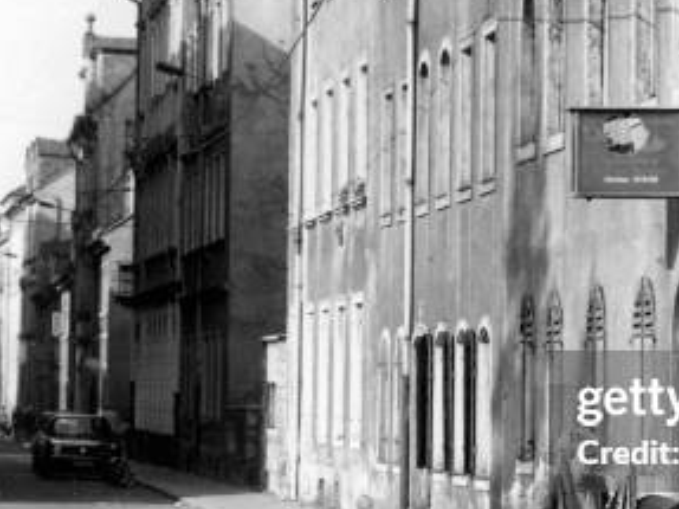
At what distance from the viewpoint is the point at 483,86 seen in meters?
33.7

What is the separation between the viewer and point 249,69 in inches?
2363

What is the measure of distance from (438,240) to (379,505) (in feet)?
17.6

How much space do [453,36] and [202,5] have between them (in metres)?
31.1

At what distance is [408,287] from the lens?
3793 centimetres

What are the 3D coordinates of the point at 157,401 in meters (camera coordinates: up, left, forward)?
(-4.03, 5.00, 74.94)

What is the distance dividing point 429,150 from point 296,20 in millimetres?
14334

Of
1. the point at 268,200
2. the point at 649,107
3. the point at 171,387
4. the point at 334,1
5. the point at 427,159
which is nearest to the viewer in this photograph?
the point at 649,107

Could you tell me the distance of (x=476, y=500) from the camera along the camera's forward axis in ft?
108

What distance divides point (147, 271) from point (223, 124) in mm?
15946

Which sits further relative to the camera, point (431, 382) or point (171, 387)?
point (171, 387)

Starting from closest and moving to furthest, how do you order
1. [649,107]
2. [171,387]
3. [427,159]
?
1. [649,107]
2. [427,159]
3. [171,387]

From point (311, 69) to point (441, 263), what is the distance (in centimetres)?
1373

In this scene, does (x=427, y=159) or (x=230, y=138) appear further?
(x=230, y=138)

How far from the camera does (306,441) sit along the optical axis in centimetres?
4864

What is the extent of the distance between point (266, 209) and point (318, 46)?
11061mm

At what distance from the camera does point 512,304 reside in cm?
3152

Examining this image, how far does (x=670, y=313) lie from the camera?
24768mm

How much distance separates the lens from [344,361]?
45.3 meters

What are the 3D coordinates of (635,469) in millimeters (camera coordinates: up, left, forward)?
(-2034, -2794, 25639)

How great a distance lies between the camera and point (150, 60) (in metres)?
80.1

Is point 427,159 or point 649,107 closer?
point 649,107

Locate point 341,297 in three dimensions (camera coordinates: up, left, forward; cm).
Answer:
(-71, -4, 4558)
